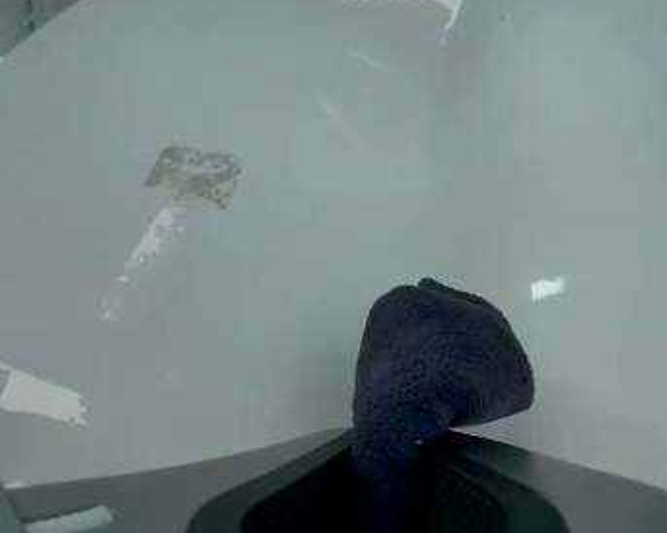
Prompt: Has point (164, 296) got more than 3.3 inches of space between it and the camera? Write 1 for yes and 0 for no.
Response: 1

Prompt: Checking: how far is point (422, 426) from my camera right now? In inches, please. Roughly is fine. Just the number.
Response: 3

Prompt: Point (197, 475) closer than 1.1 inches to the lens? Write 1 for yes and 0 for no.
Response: 0

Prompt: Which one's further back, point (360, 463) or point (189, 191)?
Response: point (189, 191)

